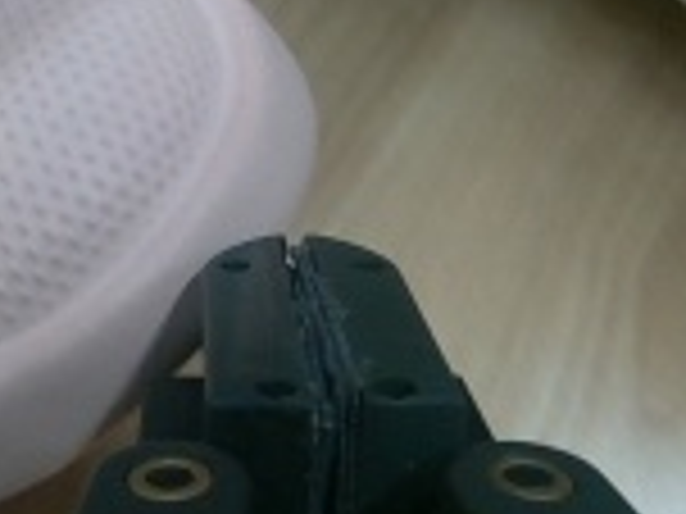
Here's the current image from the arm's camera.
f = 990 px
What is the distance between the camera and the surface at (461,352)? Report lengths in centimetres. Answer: roughly 14.6 cm
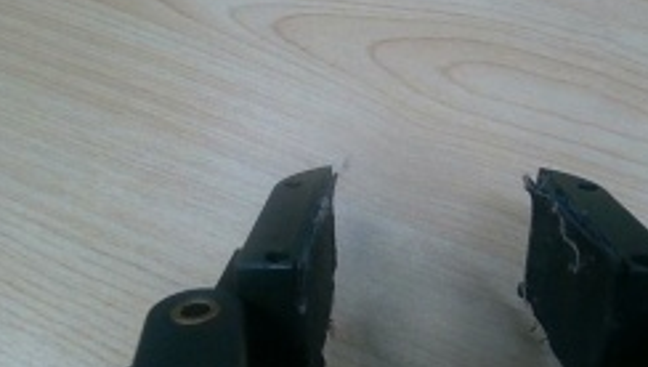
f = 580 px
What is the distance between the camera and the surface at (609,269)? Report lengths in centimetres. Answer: roughly 6.8 cm
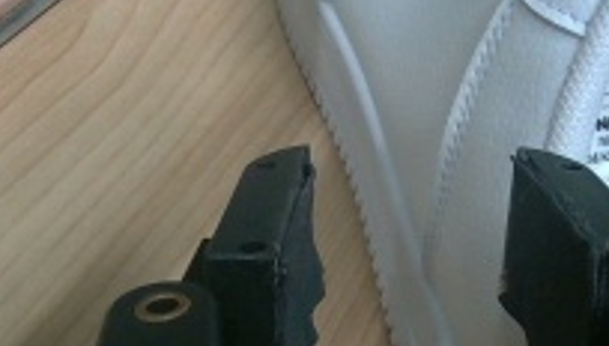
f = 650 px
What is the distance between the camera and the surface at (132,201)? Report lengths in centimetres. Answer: roughly 18.1 cm
